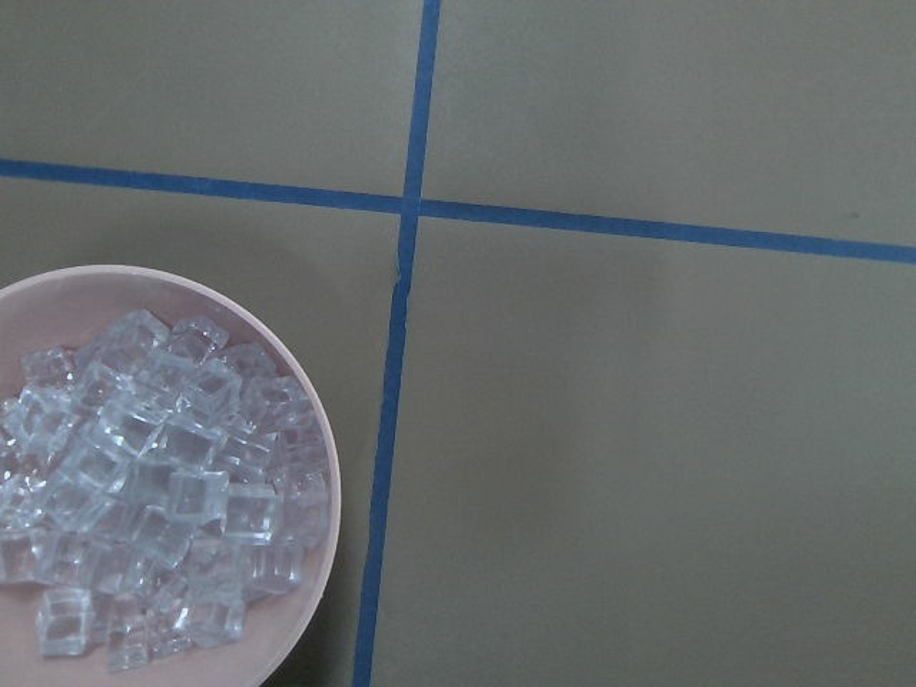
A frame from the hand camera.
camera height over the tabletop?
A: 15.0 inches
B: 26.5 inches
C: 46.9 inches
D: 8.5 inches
A
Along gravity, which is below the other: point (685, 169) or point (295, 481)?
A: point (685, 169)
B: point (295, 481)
A
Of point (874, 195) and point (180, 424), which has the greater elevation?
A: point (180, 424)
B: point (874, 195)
A
